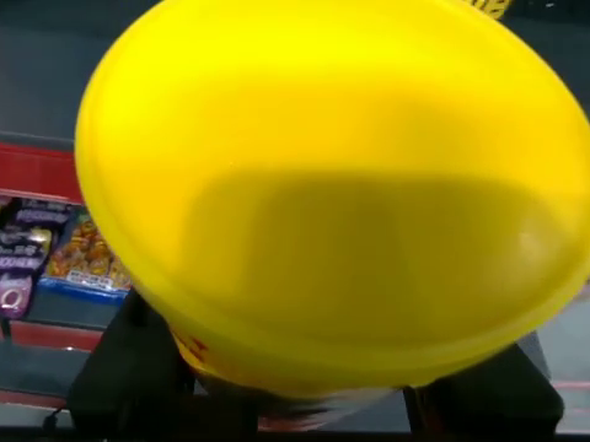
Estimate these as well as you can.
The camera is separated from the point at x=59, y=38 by 351 mm.
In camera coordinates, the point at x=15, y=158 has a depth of 267 mm.
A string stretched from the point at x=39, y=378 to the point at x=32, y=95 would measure 858 mm.
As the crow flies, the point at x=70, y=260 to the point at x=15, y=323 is 125 mm.
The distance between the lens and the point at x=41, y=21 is 363 mm.
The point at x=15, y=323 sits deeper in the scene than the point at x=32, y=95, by 292 mm.
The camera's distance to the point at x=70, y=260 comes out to 626 mm.
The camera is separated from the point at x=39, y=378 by 898 mm.
